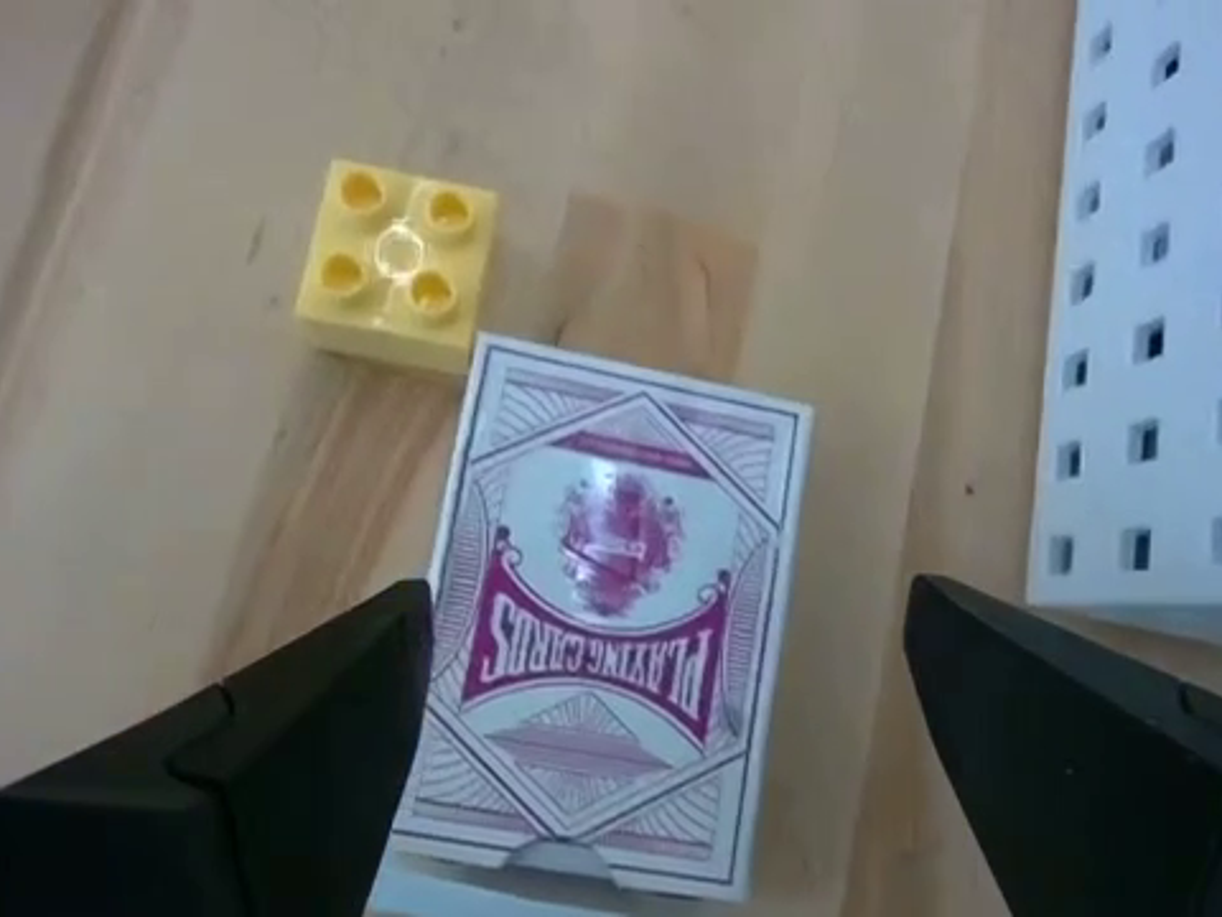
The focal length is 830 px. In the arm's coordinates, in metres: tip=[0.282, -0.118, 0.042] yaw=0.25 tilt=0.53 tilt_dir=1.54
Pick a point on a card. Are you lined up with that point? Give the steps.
Card: pixel (625, 599)
Where the gripper would land: (628, 608)
Error right in the picture ~ -0.001 m
Error up in the picture ~ 0.001 m
Picture right, in the arm's axes = (cos(yaw), sin(yaw)) = (cos(0.25), sin(0.25)) = (0.969, 0.247)
Picture up, in the arm's axes = (-sin(yaw), cos(yaw)) = (-0.247, 0.969)
Move = error right * picture right + error up * picture up = -0.001 * (0.969, 0.247) + 0.001 * (-0.247, 0.969) = (-0.001, 0.001) m
Target = tip + move = (0.282, -0.118) + (-0.001, 0.001) = (0.281, -0.117) m
Length of the move = sqrt((-0.001)**2 + 0.001**2) = 0.001 m
Lined up (within 0.02 m)? 0.001 < 0.02, so yes
